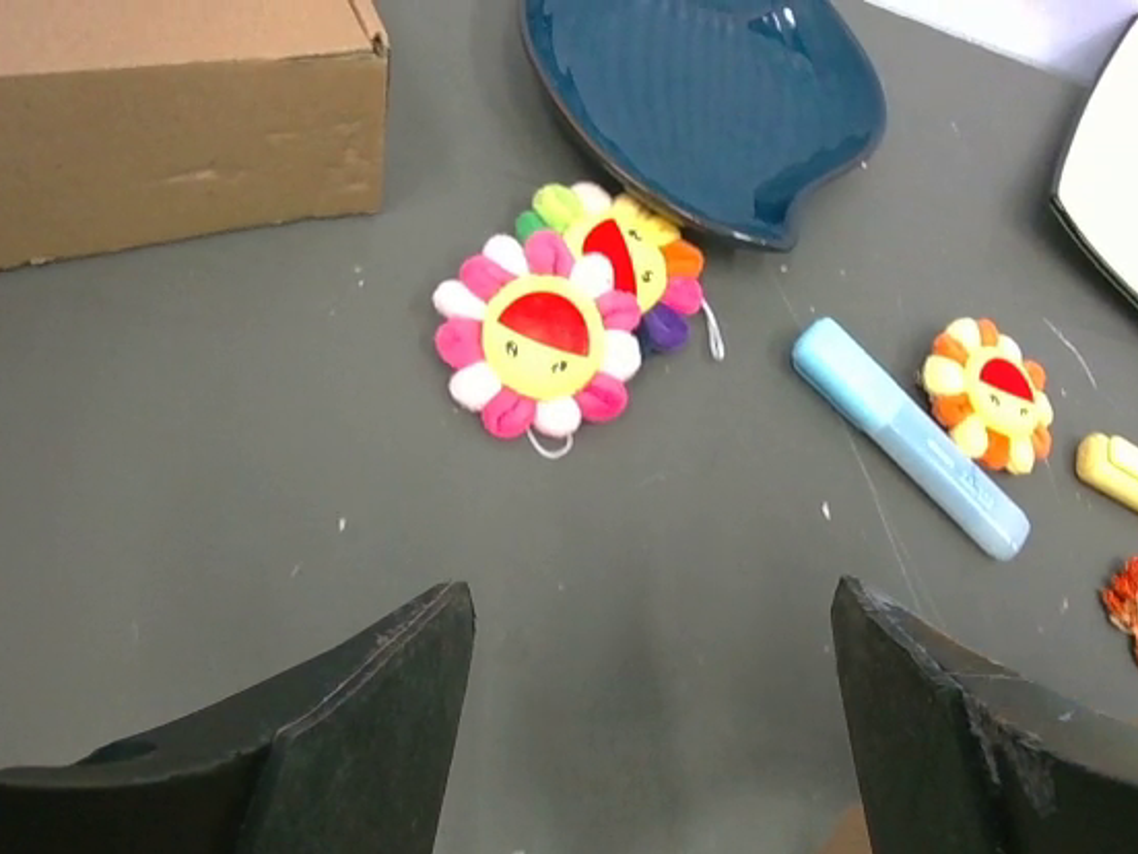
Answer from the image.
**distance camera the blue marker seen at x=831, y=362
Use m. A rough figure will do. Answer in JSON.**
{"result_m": 0.30}

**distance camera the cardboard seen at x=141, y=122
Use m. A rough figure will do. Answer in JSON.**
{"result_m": 0.21}

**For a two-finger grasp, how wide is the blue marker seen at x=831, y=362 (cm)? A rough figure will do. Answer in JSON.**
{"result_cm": 2}

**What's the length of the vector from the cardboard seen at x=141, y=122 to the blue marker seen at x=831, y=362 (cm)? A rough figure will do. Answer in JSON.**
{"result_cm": 23}

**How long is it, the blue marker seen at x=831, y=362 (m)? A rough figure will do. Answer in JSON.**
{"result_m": 0.12}

